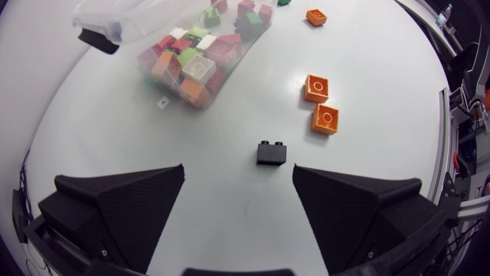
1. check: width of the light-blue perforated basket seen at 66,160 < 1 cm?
Light-blue perforated basket not visible.
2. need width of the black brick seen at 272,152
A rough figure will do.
3 cm.
